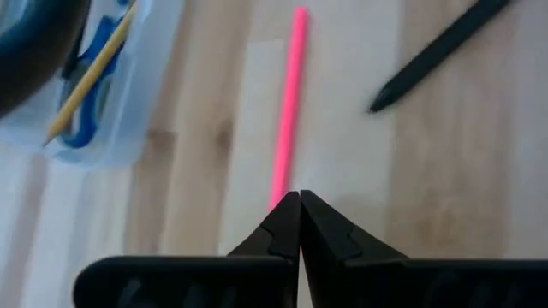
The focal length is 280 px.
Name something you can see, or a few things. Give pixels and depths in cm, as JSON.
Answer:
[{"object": "pink pencil", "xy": [290, 112], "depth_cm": 15.3}]

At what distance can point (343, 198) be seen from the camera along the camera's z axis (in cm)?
13.7

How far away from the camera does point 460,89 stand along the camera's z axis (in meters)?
0.125

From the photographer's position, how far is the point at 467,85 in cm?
12.4

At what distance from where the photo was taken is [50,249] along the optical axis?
213mm

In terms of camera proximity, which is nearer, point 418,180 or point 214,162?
point 418,180

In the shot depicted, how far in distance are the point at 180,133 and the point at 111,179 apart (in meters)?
0.067

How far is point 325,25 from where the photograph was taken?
0.154m

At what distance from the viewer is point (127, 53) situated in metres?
0.157

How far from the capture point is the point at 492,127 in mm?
118

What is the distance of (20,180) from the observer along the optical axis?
0.240 metres

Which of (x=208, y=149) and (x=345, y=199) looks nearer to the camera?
(x=345, y=199)

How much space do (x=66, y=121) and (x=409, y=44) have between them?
21.9 centimetres

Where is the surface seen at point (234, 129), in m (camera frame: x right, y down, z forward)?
(-0.025, -0.016, 0.166)

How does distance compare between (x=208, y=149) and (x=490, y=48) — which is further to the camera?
(x=208, y=149)

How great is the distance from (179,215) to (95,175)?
84mm

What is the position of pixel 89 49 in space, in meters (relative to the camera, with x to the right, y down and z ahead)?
(-0.138, -0.080, 0.204)

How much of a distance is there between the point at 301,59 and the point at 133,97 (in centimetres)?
10.2
